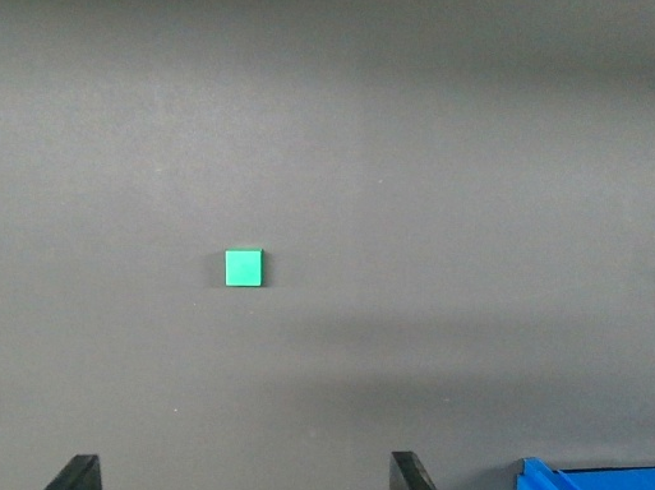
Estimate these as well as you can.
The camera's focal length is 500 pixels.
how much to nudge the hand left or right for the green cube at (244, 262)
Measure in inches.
left: 1.0 in
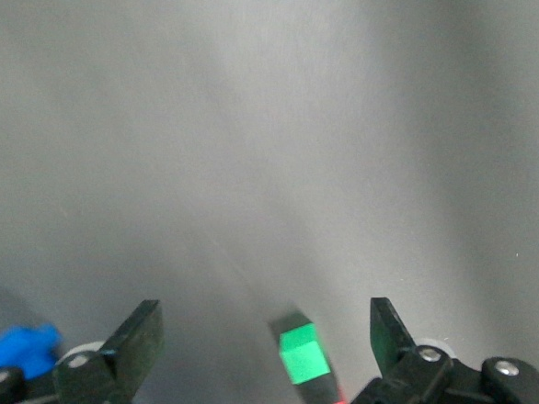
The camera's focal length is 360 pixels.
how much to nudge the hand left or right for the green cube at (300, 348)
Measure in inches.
right: 0.8 in
